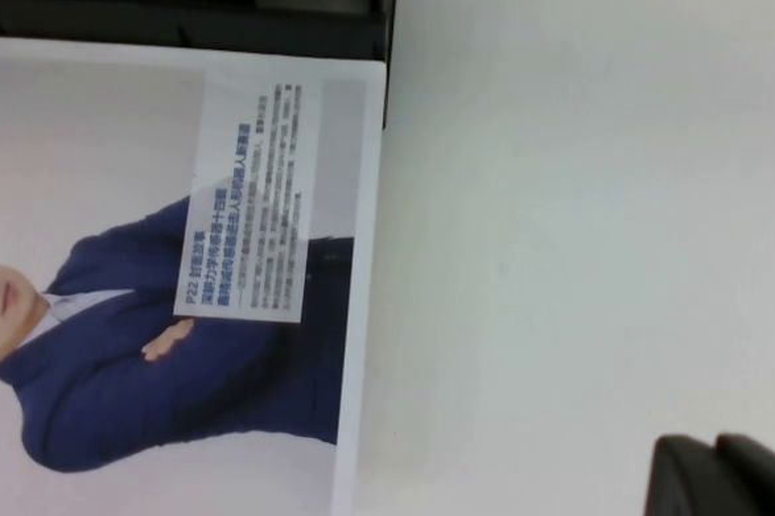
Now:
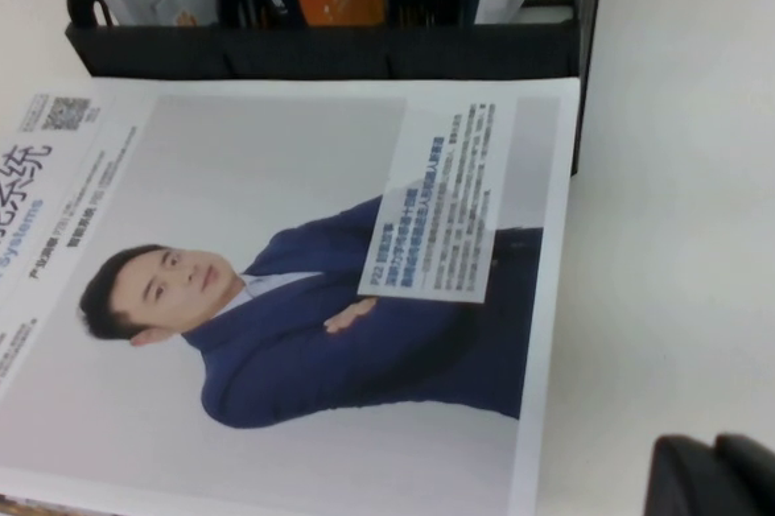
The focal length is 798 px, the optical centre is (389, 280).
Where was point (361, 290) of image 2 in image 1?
[177, 311]
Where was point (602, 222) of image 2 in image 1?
[410, 181]
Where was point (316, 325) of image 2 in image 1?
[133, 352]
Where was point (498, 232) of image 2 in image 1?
[311, 243]
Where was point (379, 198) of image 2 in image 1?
[187, 200]
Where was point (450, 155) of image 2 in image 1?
[258, 147]
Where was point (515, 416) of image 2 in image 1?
[333, 442]
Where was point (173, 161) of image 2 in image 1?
out of view
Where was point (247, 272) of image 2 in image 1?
[50, 291]
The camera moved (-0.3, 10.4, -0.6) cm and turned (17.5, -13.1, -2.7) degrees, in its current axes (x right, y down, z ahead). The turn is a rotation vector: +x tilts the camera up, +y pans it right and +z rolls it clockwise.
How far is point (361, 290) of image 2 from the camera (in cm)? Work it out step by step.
In image 1: (177, 311)
Lens distortion: small
Corrected for the turn = (177, 311) rotated by (-17.5, 13.1, 2.7) degrees = (352, 555)
Parallax in y = 555 - 290 = 265 px
Pixels from centre = 555 - 280 = 275 px
Depth = (focal length × move down - pixels from centre × move ahead) / parallax = (798 × 10.4 - 275 × (-0.6)) / 265 = (8299.2 - (-165)) / 265 = 8464.2 / 265 = 31.9 cm
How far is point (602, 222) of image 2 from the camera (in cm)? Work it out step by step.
In image 1: (410, 181)
Lens distortion: small
Corrected for the turn = (410, 181) rotated by (-17.5, 13.1, 2.7) degrees = (598, 434)
Parallax in y = 434 - 222 = 212 px
Pixels from centre = 434 - 280 = 154 px
Depth = (focal length × move down - pixels from centre × move ahead) / parallax = (798 × 10.4 - 154 × (-0.6)) / 212 = (8299.2 - (-92.4)) / 212 = 8391.6 / 212 = 39.6 cm
